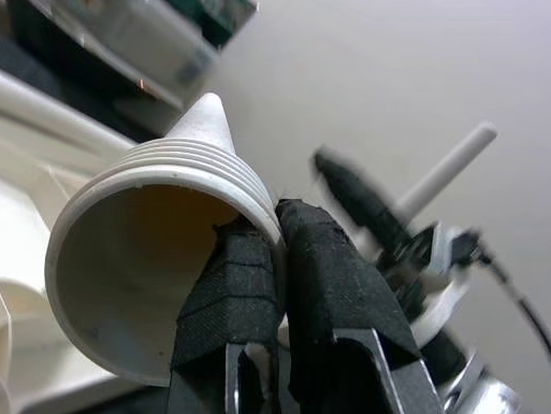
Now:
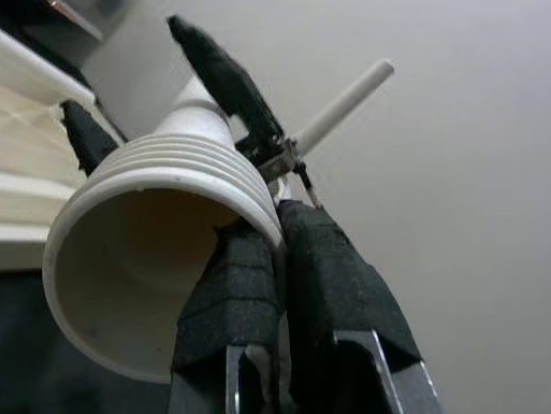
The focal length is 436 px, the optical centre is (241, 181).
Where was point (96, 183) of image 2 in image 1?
on the gripper
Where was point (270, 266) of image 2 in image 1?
on the gripper
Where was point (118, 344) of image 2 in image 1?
on the gripper
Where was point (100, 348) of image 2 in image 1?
on the gripper
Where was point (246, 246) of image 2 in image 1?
on the gripper
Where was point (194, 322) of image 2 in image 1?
on the gripper
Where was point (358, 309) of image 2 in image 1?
on the gripper
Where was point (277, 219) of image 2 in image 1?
on the gripper
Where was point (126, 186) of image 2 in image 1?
on the gripper
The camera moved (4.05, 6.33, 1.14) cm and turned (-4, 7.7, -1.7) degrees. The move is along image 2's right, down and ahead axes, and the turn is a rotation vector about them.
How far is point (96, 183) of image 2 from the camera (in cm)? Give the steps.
Same point in image 1: it moves with the camera, so can't triangulate
Depth by eye ≈ 8.1 cm
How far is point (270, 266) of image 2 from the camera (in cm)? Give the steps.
Same point in image 1: it moves with the camera, so can't triangulate
Depth by eye ≈ 7.6 cm
